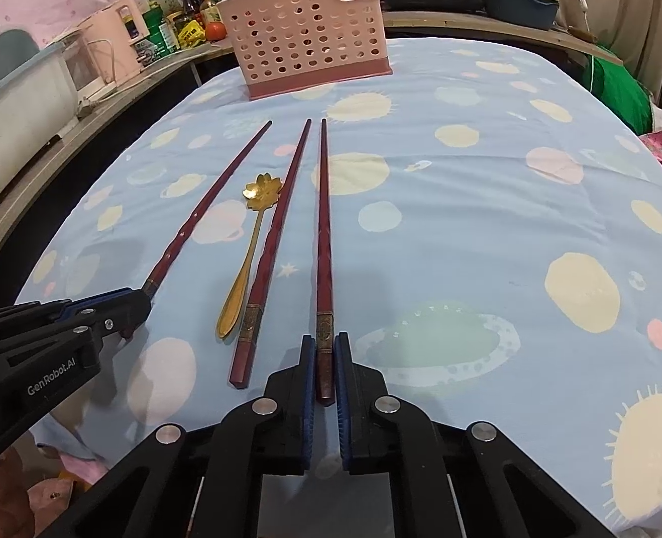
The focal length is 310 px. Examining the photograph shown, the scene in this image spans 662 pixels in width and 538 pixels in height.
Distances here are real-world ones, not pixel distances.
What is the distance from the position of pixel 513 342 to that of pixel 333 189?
138mm

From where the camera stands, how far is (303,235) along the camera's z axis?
0.575 feet

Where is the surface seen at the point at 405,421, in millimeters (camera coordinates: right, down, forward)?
(18, 36, 66)

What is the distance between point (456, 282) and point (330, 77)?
0.307 meters

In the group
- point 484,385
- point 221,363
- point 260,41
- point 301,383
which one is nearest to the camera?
point 301,383

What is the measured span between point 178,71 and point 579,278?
0.836 meters

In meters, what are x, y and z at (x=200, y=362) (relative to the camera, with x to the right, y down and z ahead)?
(-0.063, 0.045, 0.136)

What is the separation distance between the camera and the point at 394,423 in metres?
0.066

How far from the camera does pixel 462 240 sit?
5.93 inches

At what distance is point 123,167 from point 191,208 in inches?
8.16

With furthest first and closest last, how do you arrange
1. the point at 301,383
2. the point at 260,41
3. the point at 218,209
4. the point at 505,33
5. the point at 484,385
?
the point at 505,33 → the point at 260,41 → the point at 218,209 → the point at 484,385 → the point at 301,383

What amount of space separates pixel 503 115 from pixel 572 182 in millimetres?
99

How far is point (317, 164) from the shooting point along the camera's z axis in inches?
8.57

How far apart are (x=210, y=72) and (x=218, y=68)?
33 mm

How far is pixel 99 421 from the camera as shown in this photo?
12.1cm

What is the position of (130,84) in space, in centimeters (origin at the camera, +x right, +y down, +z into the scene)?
(-44.3, -41.0, 49.2)

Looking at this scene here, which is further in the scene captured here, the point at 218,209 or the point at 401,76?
the point at 401,76

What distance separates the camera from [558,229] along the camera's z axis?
0.460 ft

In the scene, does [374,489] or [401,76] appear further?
[401,76]

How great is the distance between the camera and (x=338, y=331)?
0.439 ft

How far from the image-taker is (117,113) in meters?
0.391

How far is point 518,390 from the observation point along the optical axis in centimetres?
10.0
